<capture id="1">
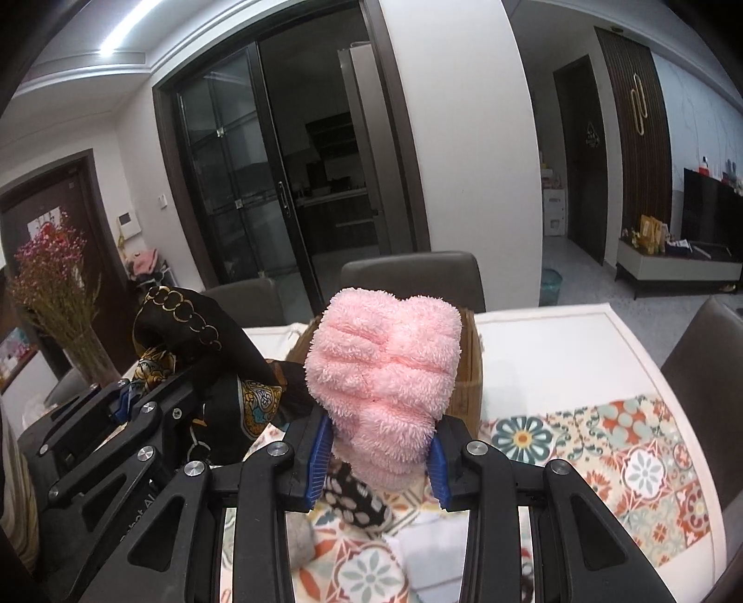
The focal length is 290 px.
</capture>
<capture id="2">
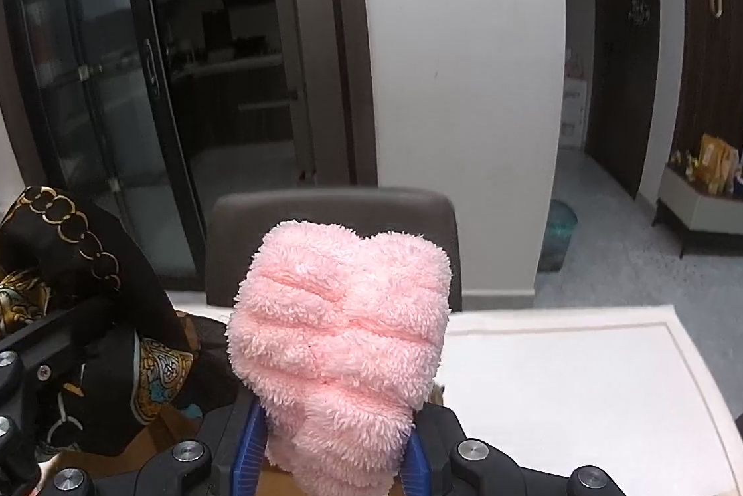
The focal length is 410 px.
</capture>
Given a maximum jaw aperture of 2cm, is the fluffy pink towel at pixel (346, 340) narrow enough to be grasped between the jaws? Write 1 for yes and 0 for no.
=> 0
